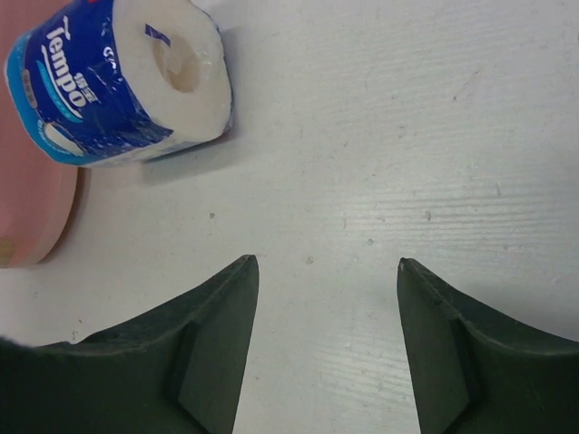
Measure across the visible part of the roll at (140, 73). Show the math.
Real size ≈ 14.1 cm
Edges: (12, 99), (223, 57)
Apparent size = √((223 - 12)² + (99 - 57)²) = 215 px
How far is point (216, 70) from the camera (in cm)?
28.7
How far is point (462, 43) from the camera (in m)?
0.223
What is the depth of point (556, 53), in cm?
20.0
